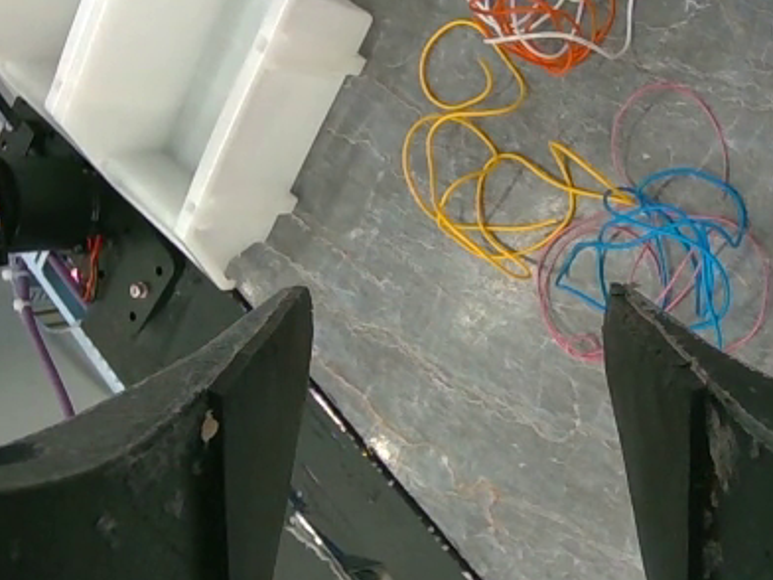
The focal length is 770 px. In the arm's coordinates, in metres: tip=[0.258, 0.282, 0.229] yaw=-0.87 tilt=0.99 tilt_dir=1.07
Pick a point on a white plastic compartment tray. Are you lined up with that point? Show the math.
White plastic compartment tray: at (200, 77)
Going straight down, the gripper lands at: (690, 258)
Offset right in the picture ≈ -0.291 m
Offset up in the picture ≈ 0.106 m
Picture right, in the arm's axes = (cos(yaw), sin(yaw)) = (cos(-0.87), sin(-0.87)) = (0.645, -0.764)
Picture up, in the arm's axes = (-sin(yaw), cos(yaw)) = (0.764, 0.645)
Move = offset right × picture right + offset up × picture up = -0.291 × (0.645, -0.764) + 0.106 × (0.764, 0.645) = (-0.107, 0.291) m
New position = tip + move = (0.258, 0.282) + (-0.107, 0.291) = (0.151, 0.573) m
Length of the move = √((-0.107)² + 0.291²) = 0.310 m
Lined up (within 0.02 m)? 0.310 ≥ 0.02, so no
